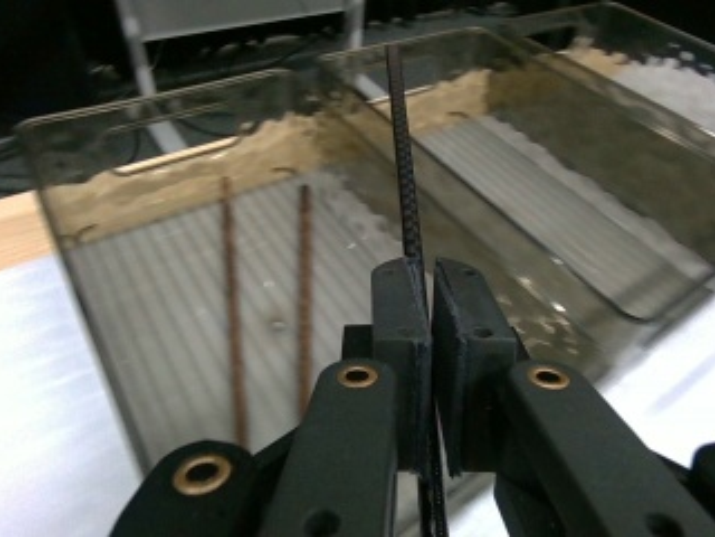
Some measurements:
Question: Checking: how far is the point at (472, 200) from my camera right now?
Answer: Around 239 millimeters.

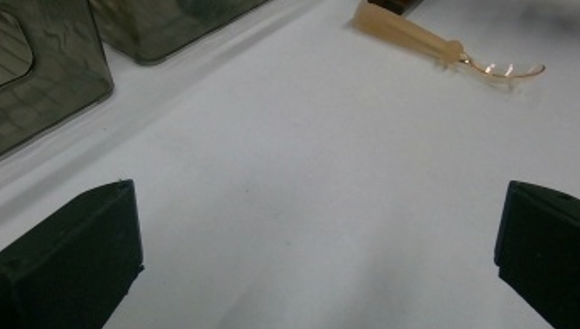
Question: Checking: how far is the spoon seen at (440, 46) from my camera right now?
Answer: Around 251 millimeters.

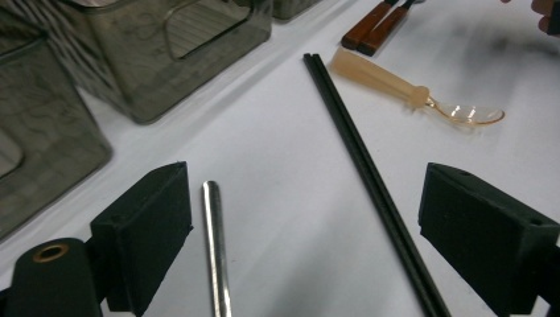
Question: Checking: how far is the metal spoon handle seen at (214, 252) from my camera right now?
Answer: Around 143 millimeters.

